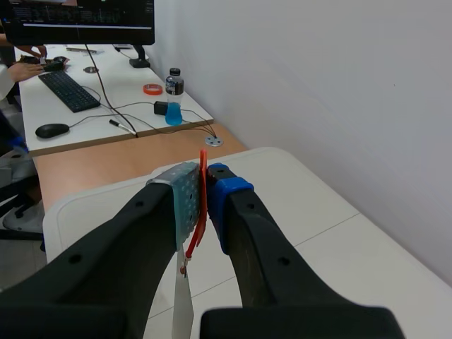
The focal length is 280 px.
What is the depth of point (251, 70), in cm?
95.4
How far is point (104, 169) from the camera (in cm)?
87.3
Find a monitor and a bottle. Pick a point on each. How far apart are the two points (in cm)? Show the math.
Monitor: at (35, 22), depth ≈ 110.3 cm
Bottle: at (174, 81), depth ≈ 100.9 cm
Difference in the image plane ≈ 64.5 cm
Depth difference = 110.3 − 100.9 = 9.4 cm
Total distance = √(difference in the image plane² + depth difference²) = √(64.5² + 9.4²) = 65.2 cm
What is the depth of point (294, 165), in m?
0.672
